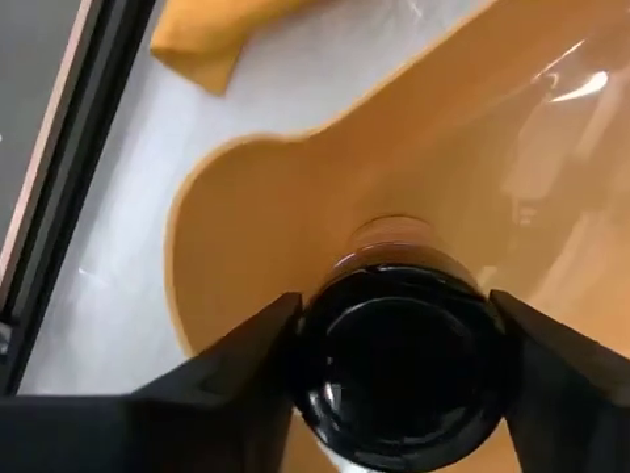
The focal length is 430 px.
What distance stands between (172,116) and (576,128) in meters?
0.210

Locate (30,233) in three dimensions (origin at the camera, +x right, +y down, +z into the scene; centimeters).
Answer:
(-16.8, -0.2, 26.8)

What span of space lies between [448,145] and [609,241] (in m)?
0.089

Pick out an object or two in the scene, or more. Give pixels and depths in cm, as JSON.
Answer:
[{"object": "dark cap", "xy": [394, 344], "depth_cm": 8.2}]

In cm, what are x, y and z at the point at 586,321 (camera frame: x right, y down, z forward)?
(13.2, 4.1, 19.5)

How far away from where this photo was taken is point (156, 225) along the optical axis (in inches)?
10.18

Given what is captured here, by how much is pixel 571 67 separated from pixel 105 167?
0.839 feet

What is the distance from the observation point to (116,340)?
278 millimetres

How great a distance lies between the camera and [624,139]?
0.592ft

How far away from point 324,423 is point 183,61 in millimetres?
195

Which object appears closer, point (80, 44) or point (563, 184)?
point (563, 184)

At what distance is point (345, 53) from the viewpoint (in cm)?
21.4

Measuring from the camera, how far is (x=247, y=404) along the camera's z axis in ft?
0.213

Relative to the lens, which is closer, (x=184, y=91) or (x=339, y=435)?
(x=339, y=435)

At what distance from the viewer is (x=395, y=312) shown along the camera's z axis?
81 mm

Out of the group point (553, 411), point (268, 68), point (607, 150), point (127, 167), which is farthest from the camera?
point (127, 167)

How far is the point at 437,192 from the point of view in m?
0.207

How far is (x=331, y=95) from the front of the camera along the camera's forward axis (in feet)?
0.718
